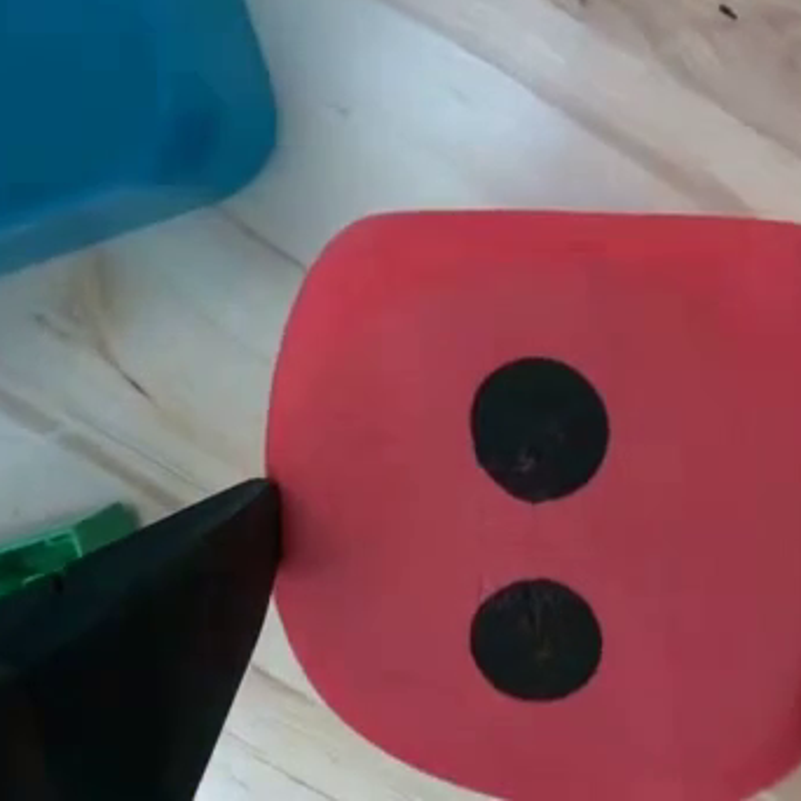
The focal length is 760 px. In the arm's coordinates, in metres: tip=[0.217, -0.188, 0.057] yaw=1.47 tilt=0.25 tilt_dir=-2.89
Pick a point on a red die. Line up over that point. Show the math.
Red die: at (563, 497)
Where the gripper would land: (568, 515)
Offset right in the image ~ -0.002 m
Offset up in the image ~ 0.006 m
Image right, in the arm's axes = (cos(yaw), sin(yaw)) = (cos(1.47), sin(1.47)) = (0.101, 0.995)
Image up, in the arm's axes = (-sin(yaw), cos(yaw)) = (-0.995, 0.101)
Move = offset right * image right + offset up * image up = -0.002 * (0.101, 0.995) + 0.006 * (-0.995, 0.101) = (-0.006, -0.001) m
Target = tip + move = (0.217, -0.188) + (-0.006, -0.001) = (0.211, -0.189) m
Distance to move = sqrt((-0.006)**2 + (-0.001)**2) = 0.006 m
Already lined up (within 0.02 m)? 0.006 < 0.02, so yes
